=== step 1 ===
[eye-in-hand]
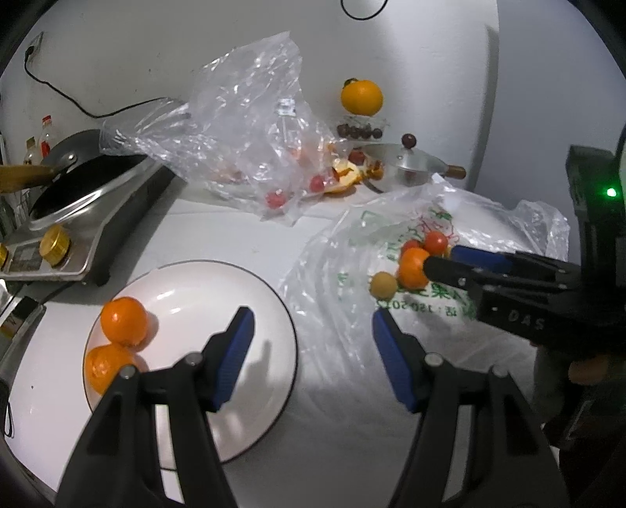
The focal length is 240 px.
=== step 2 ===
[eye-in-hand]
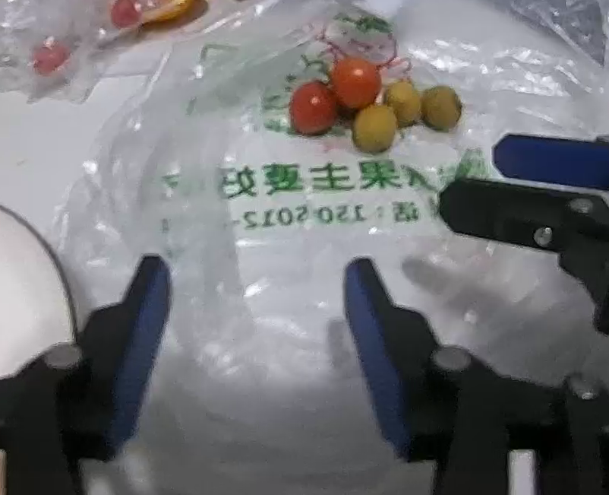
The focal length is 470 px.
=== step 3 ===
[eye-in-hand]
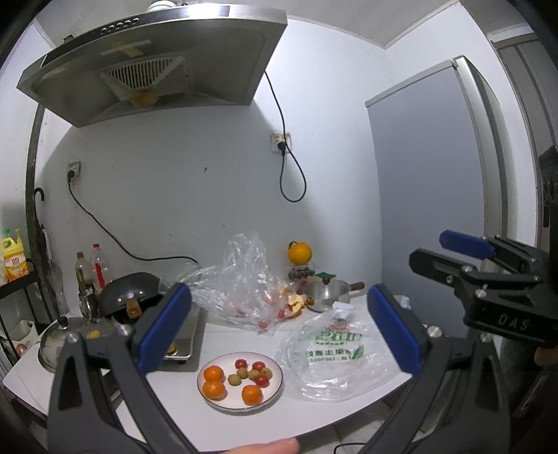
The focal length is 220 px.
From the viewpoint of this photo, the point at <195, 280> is 0.681 m away.
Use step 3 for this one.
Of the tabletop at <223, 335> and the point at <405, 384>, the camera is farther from the tabletop at <223, 335>.
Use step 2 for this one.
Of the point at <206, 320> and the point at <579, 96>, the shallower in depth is the point at <206, 320>.
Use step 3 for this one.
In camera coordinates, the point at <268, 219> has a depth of 0.910 m.
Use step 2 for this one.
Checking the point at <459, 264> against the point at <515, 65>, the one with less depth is the point at <459, 264>.
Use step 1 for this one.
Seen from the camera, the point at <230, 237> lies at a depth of 0.290 m.
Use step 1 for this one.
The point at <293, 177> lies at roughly 0.327 m from the camera.
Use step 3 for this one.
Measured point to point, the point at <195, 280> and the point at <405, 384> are 0.687 m apart.
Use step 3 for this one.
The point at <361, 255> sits 1.064 m from the camera.
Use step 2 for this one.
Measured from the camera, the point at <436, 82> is 0.271 m away.
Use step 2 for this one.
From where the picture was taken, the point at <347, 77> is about 0.236 m away.
